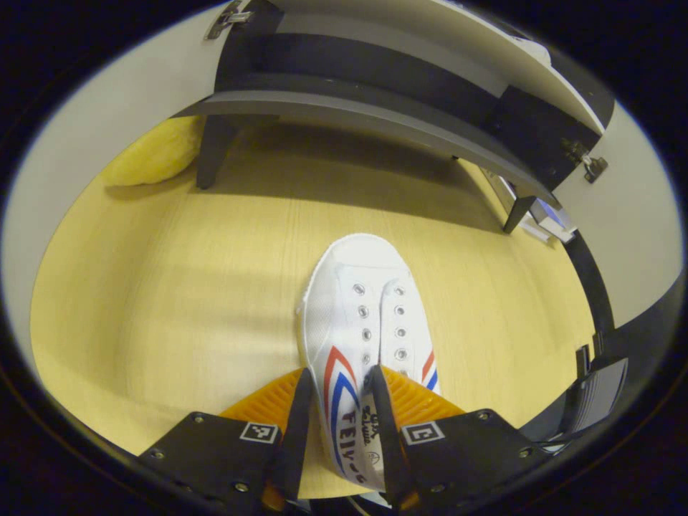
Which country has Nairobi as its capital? Nairobi is the capital of Kenya.
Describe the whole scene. A white canvas shoe with red and blue stripes sits between the orange and black fingers of a gripper on a light wood-look surface. Behind it stands a dark rack-like structure on legs, with a yellow object off to the left. The view is rounded by a wide-angle lens.
Is the spot at pixel 172,297 farther from the camera than the spot at pixel 283,212? no
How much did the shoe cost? The photo can't tell.
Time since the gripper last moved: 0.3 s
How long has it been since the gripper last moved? 0.3 s
depth from camera for the white shoe at 362,330
(Unit: cm) ~14.4 centimeters
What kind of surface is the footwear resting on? A light wood-look surface
The worktop at 170,287 is less than 6 centimeters from camera, true? no
